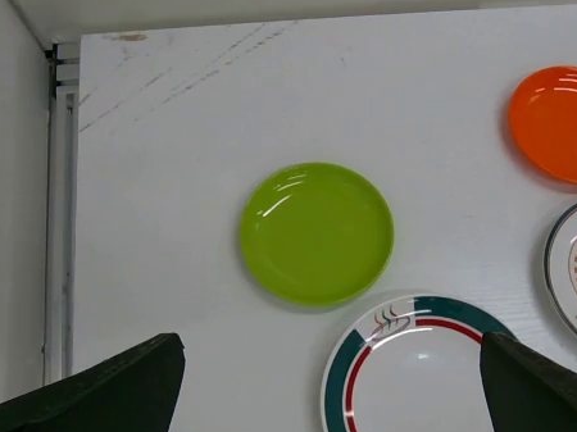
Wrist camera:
The gap from the gripper tips to the lime green plate at (316, 231) is around 363 millimetres.
